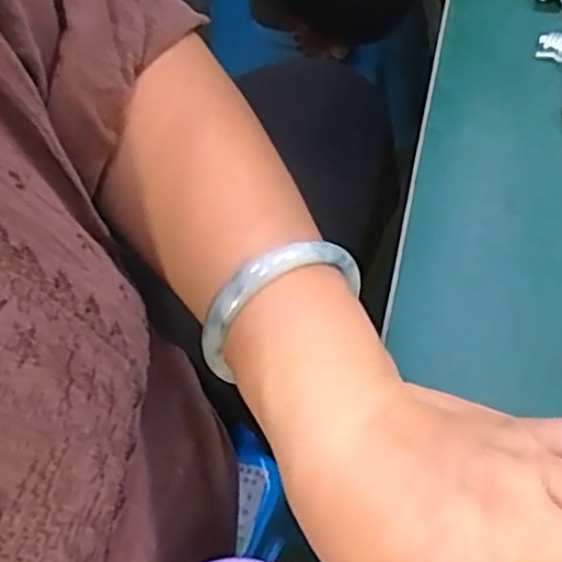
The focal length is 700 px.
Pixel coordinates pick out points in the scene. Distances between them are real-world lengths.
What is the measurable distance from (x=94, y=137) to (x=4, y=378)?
0.356 ft

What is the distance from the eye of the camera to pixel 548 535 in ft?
0.630

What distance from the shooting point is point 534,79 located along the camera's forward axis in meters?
0.355

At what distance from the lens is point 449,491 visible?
201 millimetres

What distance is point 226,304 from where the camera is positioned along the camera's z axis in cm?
25.1

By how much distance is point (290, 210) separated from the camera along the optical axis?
28.3 cm

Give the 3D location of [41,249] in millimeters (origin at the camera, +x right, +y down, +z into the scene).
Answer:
(-69, -9, 208)

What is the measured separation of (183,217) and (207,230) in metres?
0.011

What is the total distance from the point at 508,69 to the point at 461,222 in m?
0.099

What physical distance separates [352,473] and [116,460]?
76mm

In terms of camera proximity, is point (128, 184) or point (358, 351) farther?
point (128, 184)

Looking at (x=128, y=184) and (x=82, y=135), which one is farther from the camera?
(x=128, y=184)

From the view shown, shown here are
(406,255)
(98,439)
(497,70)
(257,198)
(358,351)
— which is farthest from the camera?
(497,70)

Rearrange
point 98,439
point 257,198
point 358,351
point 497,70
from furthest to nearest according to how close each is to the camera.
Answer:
point 497,70 → point 257,198 → point 358,351 → point 98,439

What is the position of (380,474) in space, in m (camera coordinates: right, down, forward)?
(0.030, 0.059, 0.210)

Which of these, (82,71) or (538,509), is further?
(82,71)

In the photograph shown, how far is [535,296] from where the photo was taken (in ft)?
1.000

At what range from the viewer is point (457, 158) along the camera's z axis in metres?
0.338

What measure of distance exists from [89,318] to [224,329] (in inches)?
1.95

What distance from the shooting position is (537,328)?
296 mm

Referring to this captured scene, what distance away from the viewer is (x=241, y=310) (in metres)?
0.249

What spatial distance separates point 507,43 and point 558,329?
0.550ft

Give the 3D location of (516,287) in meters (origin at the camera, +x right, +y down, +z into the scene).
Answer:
(0.107, 0.003, 0.309)
